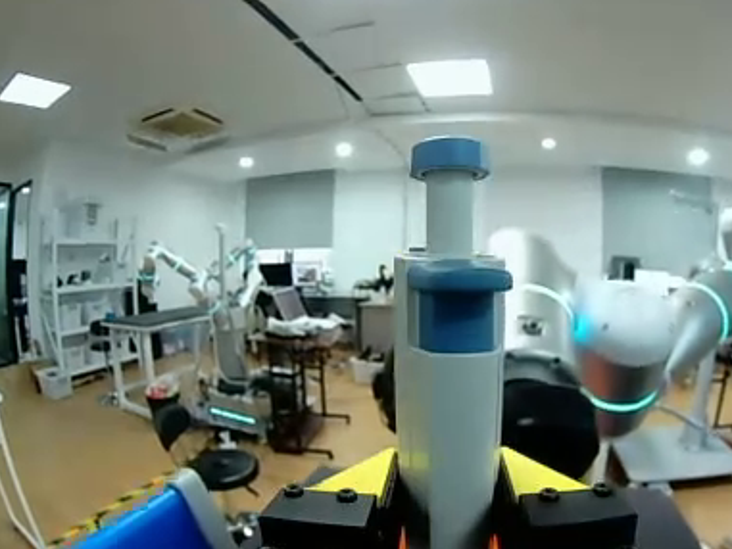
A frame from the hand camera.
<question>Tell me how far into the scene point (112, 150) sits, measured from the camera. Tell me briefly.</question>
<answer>About 4.09 m.</answer>
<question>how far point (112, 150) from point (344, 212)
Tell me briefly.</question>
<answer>About 3.38 m, straight-line.</answer>
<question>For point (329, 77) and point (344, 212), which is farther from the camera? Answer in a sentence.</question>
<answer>That would be point (344, 212).</answer>
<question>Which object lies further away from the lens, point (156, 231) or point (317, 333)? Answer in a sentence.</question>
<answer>That would be point (156, 231).</answer>
